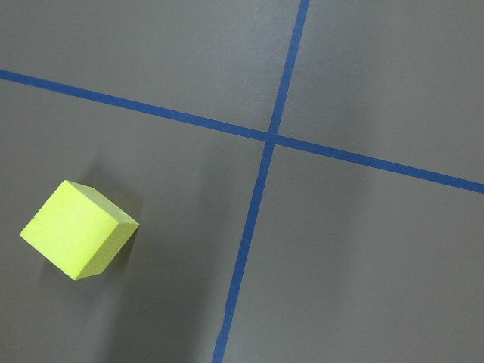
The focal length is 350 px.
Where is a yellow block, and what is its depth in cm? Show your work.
Pixel: (79, 230)
Endpoints: (45, 203), (113, 257)
Size in pixels = √((113 − 45)² + (257 − 203)²) = 87 px
Real size ≈ 7.9 cm
Depth = focal length × real size ÷ size in pixels = 350 × 7.9 ÷ 87 = 31.8 cm
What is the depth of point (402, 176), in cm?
36.7
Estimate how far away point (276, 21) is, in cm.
39.0
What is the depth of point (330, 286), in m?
0.35
